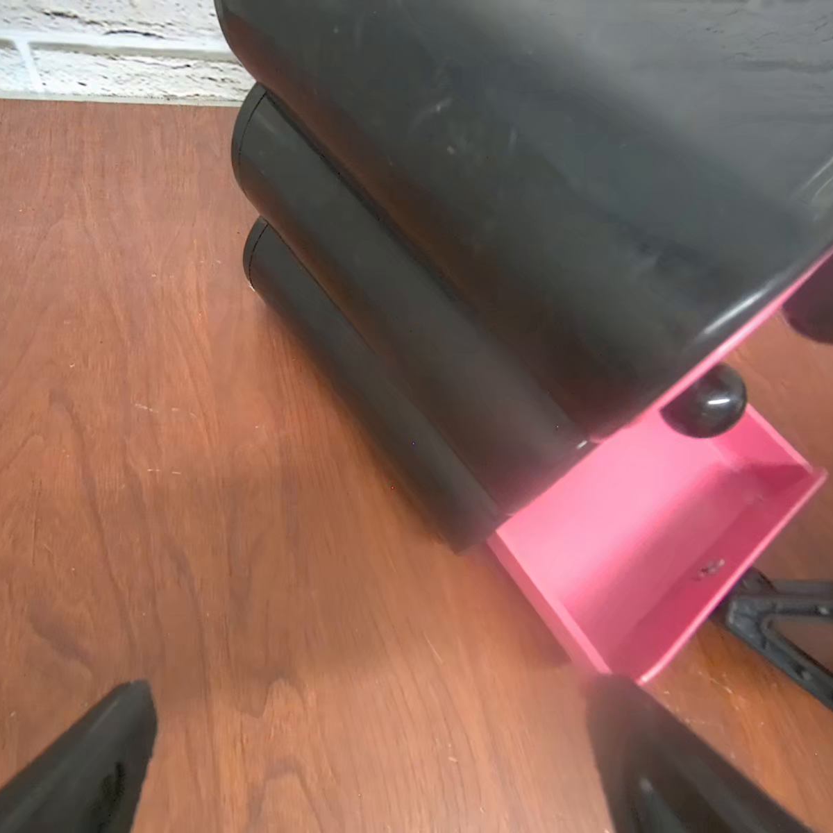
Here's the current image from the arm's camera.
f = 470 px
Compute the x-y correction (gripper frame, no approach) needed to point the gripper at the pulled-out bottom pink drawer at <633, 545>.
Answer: 0.144 m right and 0.086 m down
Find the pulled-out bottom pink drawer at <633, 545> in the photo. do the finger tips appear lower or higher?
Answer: lower
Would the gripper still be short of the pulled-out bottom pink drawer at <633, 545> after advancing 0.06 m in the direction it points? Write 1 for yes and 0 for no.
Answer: 1
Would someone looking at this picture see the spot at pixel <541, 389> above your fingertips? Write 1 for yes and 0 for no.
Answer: 1
